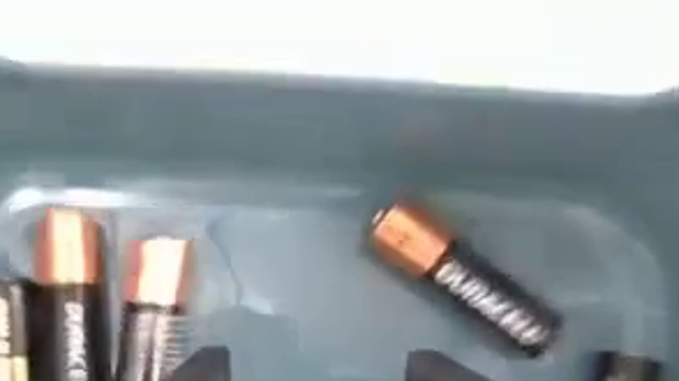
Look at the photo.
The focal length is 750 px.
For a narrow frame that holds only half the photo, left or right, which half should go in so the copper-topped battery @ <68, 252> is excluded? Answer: right
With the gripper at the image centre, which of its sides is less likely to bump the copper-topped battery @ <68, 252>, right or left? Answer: right
